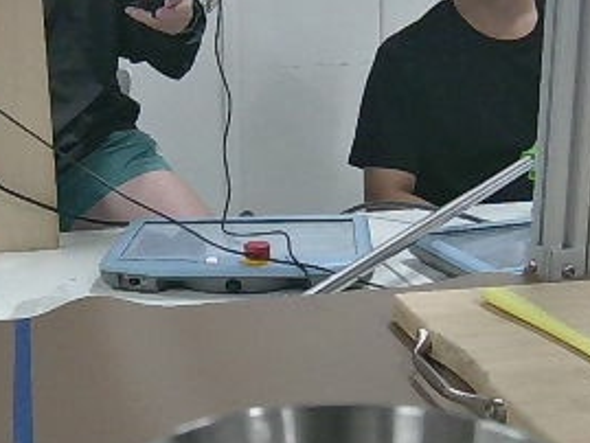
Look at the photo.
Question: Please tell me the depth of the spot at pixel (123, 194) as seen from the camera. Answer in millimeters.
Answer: The depth is 1569 mm.

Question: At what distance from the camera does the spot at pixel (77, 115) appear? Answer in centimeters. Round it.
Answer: It's about 160 cm away.

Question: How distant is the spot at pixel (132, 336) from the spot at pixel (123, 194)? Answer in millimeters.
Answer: Somewhere around 950 mm.

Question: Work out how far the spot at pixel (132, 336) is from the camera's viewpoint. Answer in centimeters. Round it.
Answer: Depth: 64 cm.

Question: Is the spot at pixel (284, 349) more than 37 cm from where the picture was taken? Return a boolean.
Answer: true

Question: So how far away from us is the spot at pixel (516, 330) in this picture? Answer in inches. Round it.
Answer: It's roughly 23 in from the lens.

